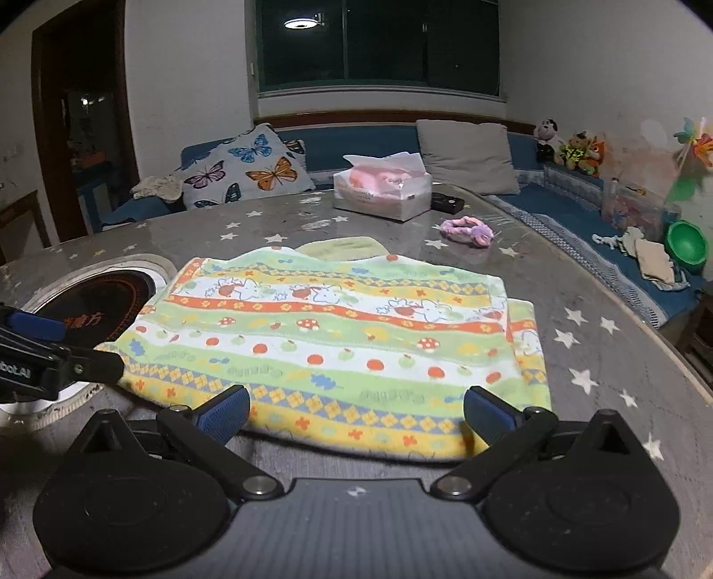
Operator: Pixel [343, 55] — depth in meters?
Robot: 2.01m
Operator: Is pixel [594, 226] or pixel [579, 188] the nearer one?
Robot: pixel [594, 226]
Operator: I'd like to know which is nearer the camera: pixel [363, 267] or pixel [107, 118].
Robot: pixel [363, 267]
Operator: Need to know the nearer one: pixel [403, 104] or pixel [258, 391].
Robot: pixel [258, 391]
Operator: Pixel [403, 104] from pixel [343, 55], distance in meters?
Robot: 0.63m
